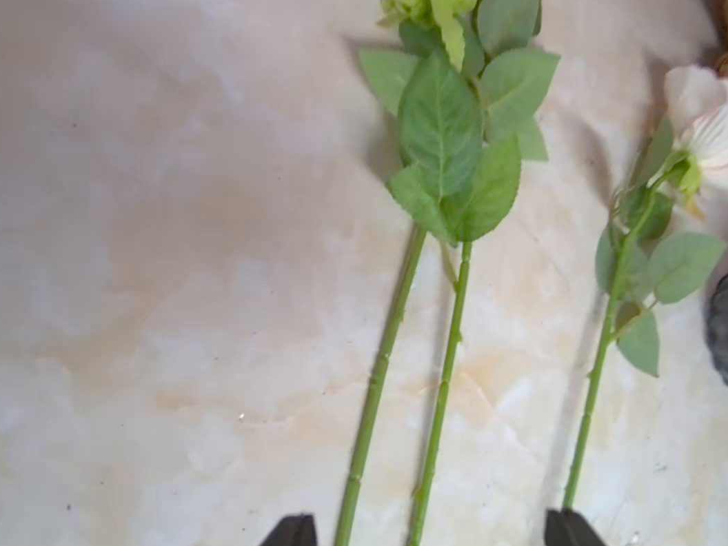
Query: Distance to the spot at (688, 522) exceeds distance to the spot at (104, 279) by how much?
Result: 3.7 inches.
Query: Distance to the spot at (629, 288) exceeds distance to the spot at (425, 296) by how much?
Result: 1.4 inches.
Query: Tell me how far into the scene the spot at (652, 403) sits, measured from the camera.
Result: 11.0 inches.
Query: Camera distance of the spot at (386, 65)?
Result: 8.6 inches.
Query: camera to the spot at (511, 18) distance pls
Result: 9.8 inches.
